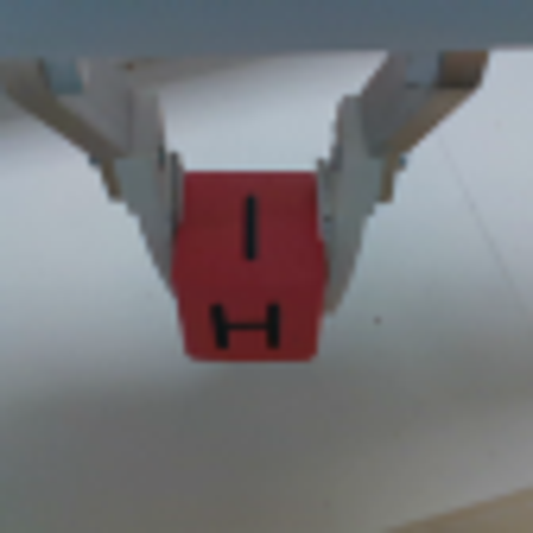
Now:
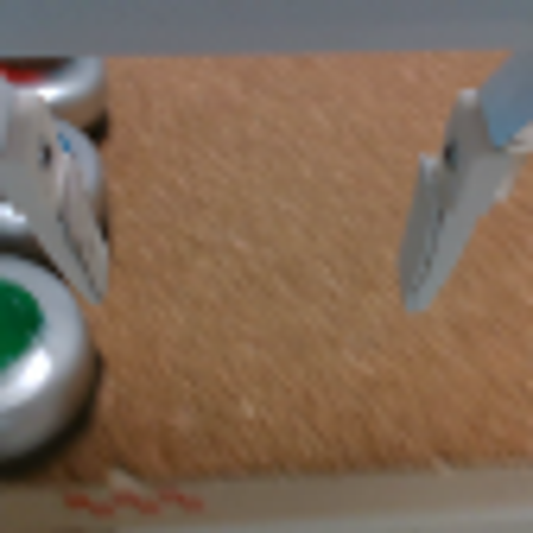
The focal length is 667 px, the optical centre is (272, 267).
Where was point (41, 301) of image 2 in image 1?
out of view
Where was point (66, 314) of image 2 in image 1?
out of view
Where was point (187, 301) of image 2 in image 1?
out of view
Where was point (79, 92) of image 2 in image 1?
out of view
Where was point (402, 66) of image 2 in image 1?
out of view
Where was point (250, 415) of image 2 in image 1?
out of view
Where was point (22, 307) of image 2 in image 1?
out of view
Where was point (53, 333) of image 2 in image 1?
out of view
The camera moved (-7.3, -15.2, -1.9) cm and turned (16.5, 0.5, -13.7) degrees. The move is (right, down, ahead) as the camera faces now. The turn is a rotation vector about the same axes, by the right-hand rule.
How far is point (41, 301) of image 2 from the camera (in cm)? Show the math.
Same point in image 1: out of view, so can't triangulate
Estimated depth ≈ 21.9 cm
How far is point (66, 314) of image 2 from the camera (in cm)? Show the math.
Same point in image 1: out of view, so can't triangulate
Estimated depth ≈ 21.9 cm
